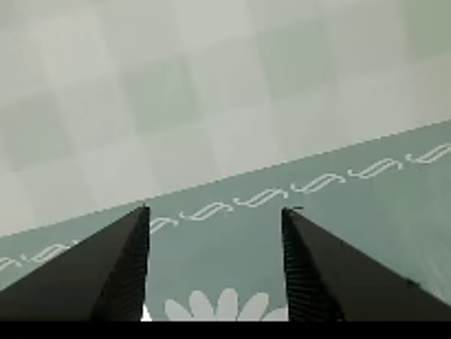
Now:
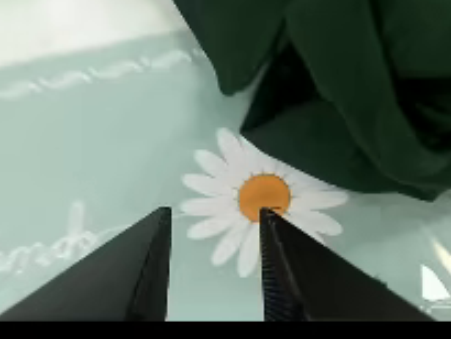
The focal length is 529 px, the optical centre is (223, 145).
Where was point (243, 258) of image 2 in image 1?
out of view
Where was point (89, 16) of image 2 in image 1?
[16, 202]
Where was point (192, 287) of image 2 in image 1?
out of view
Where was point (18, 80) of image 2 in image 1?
out of view
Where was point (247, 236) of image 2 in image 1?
out of view
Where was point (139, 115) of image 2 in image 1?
hidden
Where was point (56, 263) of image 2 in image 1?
out of view
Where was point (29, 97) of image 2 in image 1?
out of view
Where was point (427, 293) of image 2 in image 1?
out of view
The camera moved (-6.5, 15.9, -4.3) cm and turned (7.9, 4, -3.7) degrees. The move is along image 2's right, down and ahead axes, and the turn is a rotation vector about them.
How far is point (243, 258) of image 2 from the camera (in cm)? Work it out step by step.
In image 1: out of view, so can't triangulate
Depth by eye ≈ 38.7 cm
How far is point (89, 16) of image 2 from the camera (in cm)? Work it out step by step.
In image 1: (16, 202)
Lens distortion: small
With the camera's turn undone = (16, 202) rotated by (-7.9, -4, 3.7) degrees = (-39, 265)
Parallax in y = 265 − 16 = 249 px
Pixels from centre = 265 − 145 = 120 px
Depth = (focal length × move down − pixels from centre × move ahead) ÷ parallax = (529 × 15.9 − 120 × (-4.3)) ÷ 249 = (8411.1 − (-516)) ÷ 249 = 8927.1 ÷ 249 = 35.9 cm
